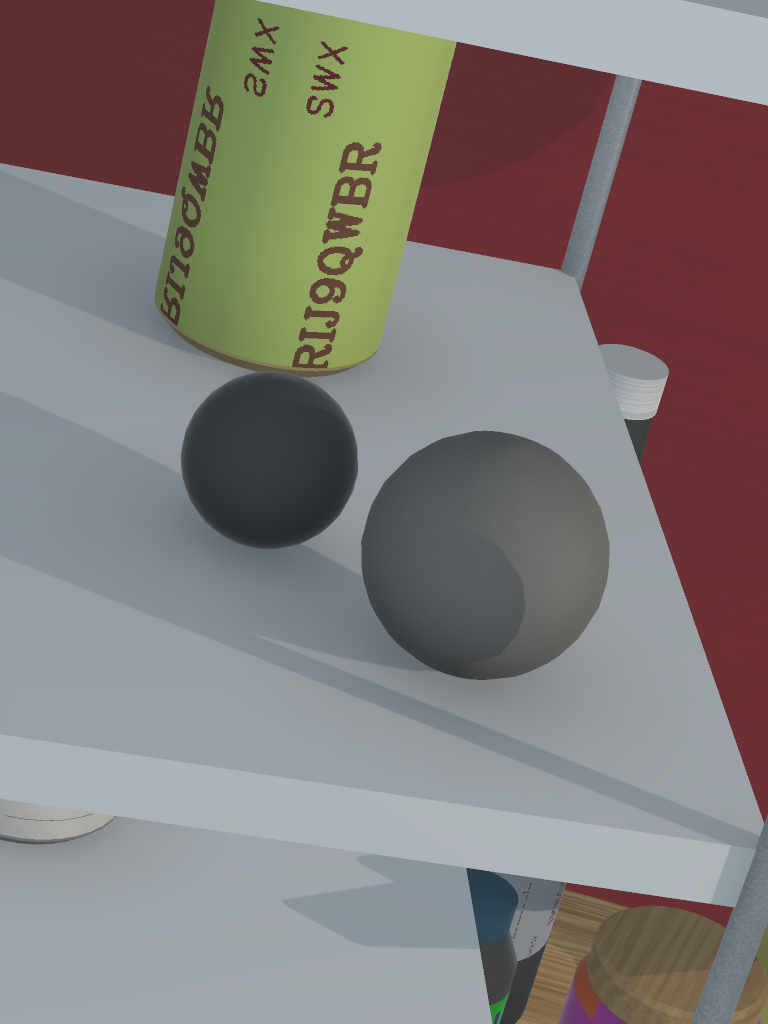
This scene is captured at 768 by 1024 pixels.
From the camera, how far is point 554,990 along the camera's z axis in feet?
3.678

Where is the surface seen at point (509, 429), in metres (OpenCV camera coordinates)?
(0.035, -0.023, 0.717)

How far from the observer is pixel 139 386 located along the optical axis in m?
0.687

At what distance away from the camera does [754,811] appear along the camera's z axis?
57.0cm

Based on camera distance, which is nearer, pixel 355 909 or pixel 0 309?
pixel 0 309

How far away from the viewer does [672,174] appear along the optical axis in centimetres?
117.8

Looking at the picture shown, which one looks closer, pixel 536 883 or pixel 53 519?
pixel 53 519

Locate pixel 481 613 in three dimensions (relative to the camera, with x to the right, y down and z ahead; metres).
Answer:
(0.021, 0.022, 0.560)

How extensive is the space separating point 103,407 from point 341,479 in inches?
3.62

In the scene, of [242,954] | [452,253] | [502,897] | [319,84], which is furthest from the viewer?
[502,897]

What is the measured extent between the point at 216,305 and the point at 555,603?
0.180m

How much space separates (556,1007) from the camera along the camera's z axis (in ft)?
3.644

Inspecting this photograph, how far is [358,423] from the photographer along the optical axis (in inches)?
27.49

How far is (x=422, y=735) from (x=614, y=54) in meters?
0.169

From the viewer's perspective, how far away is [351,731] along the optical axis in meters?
0.561

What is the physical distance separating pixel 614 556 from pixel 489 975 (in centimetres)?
37.6

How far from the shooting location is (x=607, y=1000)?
2.904ft
